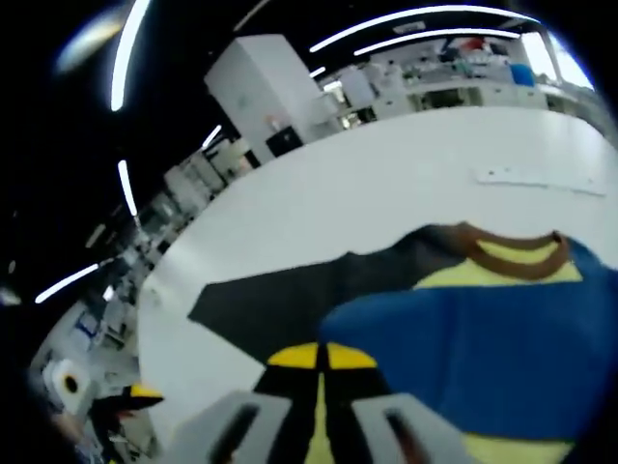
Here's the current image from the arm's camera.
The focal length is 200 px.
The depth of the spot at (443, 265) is 155 millimetres.
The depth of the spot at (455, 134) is 346 millimetres.
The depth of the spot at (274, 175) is 803 millimetres.
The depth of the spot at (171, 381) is 218 millimetres.
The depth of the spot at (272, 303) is 245 millimetres.
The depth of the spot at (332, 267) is 239 millimetres.
